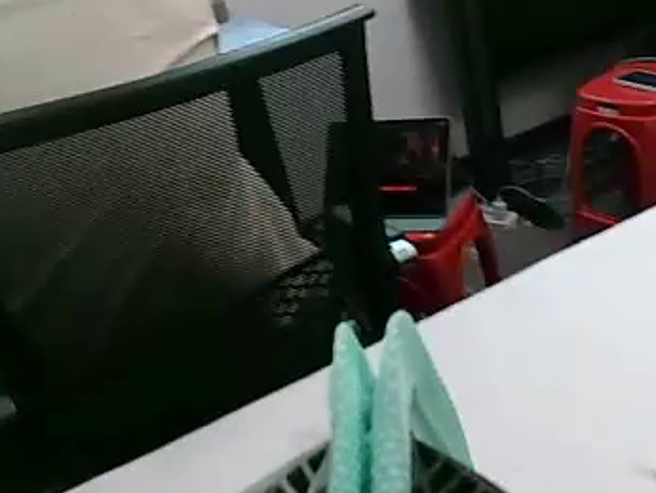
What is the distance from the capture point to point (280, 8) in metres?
2.47

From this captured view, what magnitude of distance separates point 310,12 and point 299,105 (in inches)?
63.56

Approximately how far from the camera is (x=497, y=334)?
0.72 m

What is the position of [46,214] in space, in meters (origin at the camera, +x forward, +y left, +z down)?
(0.894, 0.279, -0.031)

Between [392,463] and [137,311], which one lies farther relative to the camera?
[137,311]

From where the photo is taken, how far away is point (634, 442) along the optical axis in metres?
0.55

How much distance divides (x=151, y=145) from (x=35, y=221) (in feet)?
0.45

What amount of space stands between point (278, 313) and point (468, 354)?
0.39 metres

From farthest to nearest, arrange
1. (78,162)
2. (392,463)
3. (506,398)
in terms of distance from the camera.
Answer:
(78,162)
(506,398)
(392,463)

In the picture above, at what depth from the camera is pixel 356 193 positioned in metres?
1.04

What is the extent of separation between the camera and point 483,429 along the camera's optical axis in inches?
23.91

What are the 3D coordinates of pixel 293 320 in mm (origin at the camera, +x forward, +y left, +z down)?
(1052, 42, 91)

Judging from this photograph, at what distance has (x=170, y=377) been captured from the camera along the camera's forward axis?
1.00 meters

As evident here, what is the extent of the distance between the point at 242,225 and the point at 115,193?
5.92 inches

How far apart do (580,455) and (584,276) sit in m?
0.25

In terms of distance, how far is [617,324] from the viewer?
68.4 cm

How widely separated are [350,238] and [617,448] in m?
0.54

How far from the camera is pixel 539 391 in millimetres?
631

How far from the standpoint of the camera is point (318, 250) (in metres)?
1.05

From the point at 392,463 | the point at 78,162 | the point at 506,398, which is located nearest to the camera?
the point at 392,463

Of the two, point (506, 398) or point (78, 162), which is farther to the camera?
point (78, 162)

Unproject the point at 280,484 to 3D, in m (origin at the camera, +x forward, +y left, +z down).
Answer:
(0.114, 0.006, 0.032)
